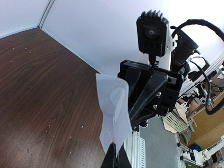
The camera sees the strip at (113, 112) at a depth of 8.7 cm.
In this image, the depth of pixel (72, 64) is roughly 54.5 cm.
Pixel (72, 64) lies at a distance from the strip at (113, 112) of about 51.9 cm.
